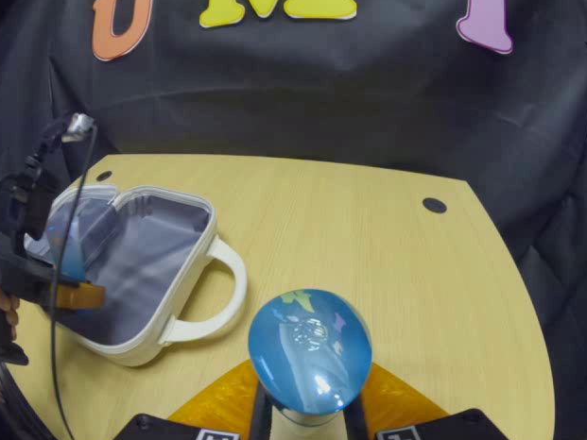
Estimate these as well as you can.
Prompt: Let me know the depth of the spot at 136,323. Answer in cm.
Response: Looks like 34 cm.

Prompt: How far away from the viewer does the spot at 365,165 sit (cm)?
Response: The spot at 365,165 sits about 78 cm away.

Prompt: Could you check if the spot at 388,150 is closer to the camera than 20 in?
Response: No.

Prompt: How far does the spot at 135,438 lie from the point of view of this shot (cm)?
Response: That's 6 cm.

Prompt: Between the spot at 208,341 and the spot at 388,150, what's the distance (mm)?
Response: Roughly 633 mm in a straight line.

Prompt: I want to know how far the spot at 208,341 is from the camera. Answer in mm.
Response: Close to 353 mm.

